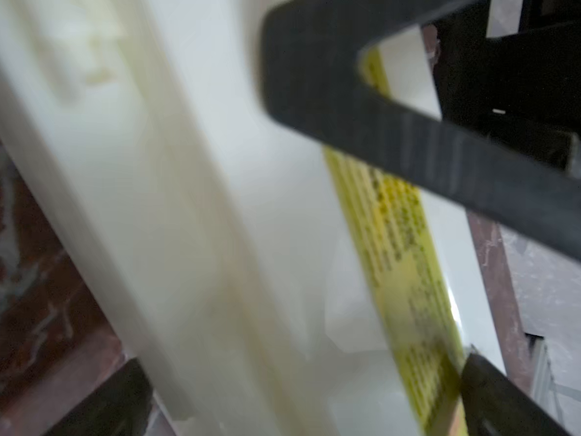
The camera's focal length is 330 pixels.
Point <3, 262> sits 0.10 m from the camera.
When point <521, 422> and point <461, 233> are compared by distance to the camera, the closer is point <521, 422>.
Behind point <82, 60>, at a greater camera distance, sits point <439, 343>, by 0.04 m.
From the lens, point <25, 290> is about 0.10 m away.
Point <567, 332> is at a depth of 0.50 m.
The segment joining point <521, 422> and point <82, 60> has a length of 0.10 m.
